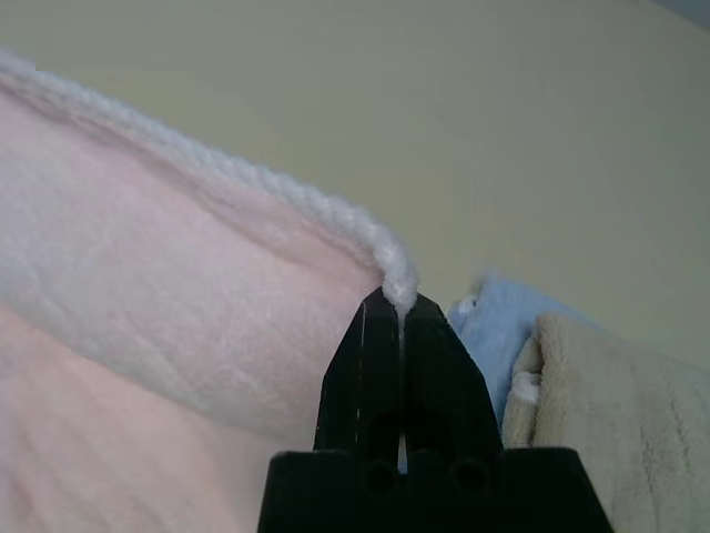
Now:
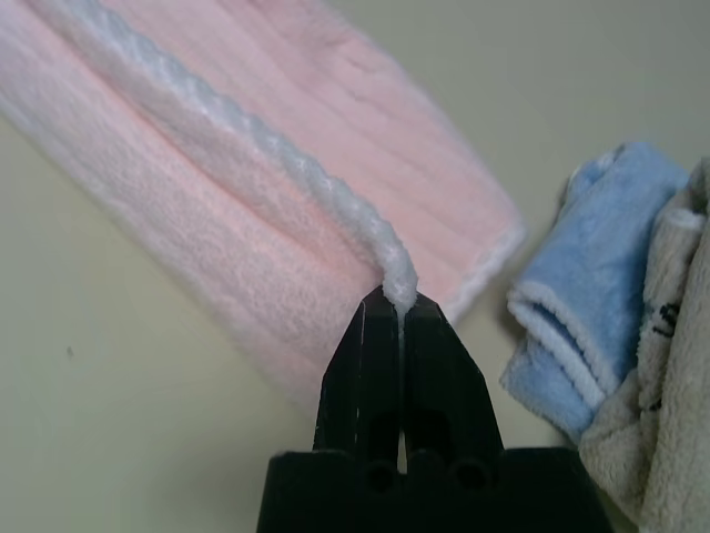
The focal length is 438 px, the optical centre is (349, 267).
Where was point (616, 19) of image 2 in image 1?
[480, 114]
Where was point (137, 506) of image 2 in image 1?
out of view
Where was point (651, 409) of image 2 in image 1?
out of view
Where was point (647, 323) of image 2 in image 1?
hidden
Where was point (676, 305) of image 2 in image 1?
hidden
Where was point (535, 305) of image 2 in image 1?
hidden
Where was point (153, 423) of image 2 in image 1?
out of view
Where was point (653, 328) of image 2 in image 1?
hidden
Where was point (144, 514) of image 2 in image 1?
out of view
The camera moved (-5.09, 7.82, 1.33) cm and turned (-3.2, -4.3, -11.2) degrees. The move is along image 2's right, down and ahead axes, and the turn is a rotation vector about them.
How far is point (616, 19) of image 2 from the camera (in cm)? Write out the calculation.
Same point in image 1: (480, 114)
Lens distortion: small
With the camera's turn undone = (480, 114) rotated by (3.2, 4.3, 11.2) degrees = (551, 115)
Parallax in y = 115 - 19 = 96 px
Pixels from centre = 115 - 267 = -152 px
Depth = (focal length * move down - pixels from centre * move ahead) / parallax = (438 * 7.82 - (-152) * 1.33) / 96 = (3425.16 - (-202.16)) / 96 = 3627.32 / 96 = 37.8 cm
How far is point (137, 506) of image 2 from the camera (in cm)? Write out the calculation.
Same point in image 1: out of view, so can't triangulate
Estimated depth ≈ 13.1 cm
